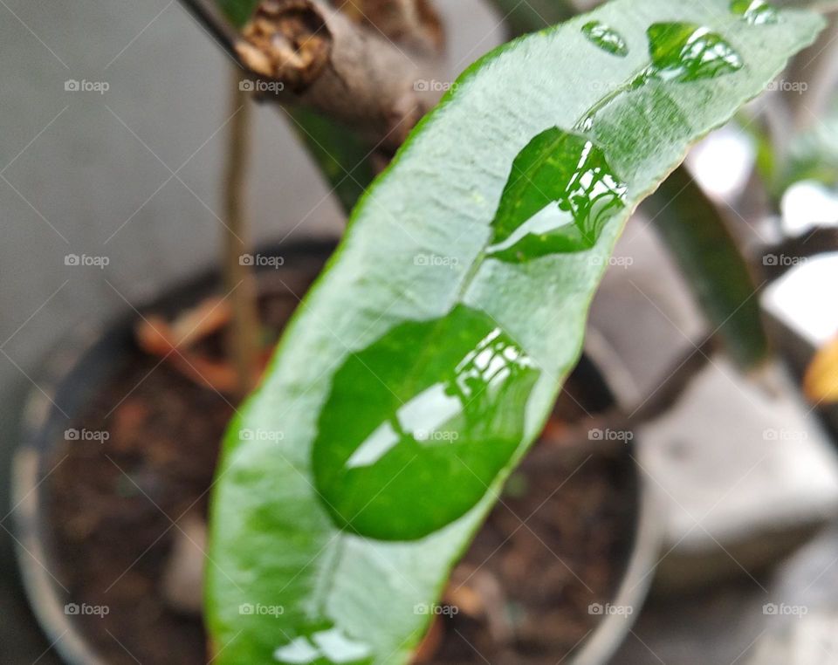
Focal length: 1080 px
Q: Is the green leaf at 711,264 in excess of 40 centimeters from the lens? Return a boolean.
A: false
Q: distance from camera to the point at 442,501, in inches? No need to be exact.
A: Somewhere near 5 inches.
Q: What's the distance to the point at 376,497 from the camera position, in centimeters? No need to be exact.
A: 13 centimeters from the camera.
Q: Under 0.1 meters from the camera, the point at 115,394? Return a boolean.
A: false
